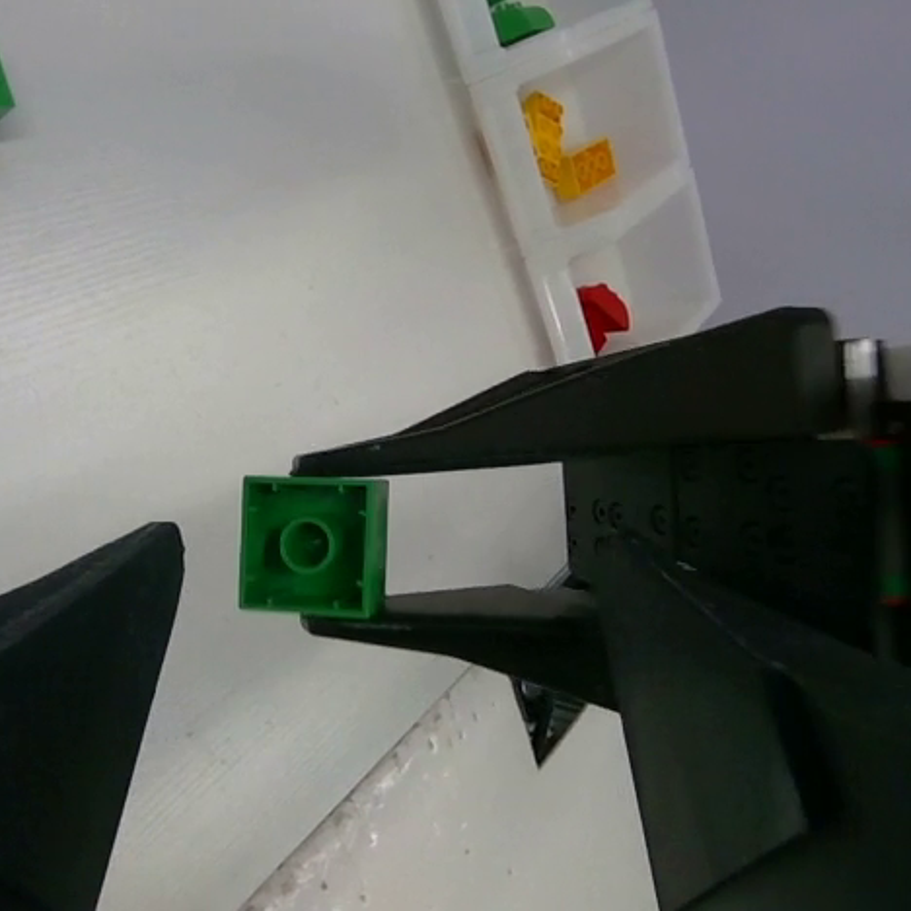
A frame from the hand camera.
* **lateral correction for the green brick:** left
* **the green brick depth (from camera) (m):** 0.186
